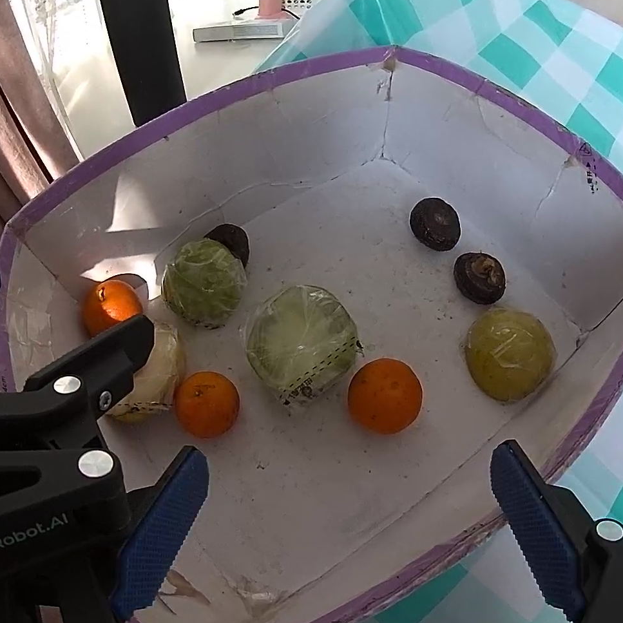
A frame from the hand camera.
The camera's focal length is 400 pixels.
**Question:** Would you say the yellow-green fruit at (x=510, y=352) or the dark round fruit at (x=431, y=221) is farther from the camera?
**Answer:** dark round fruit

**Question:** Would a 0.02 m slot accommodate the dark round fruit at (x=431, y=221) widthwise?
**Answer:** No.

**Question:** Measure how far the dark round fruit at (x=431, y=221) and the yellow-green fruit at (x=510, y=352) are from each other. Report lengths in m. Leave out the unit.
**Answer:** 0.113

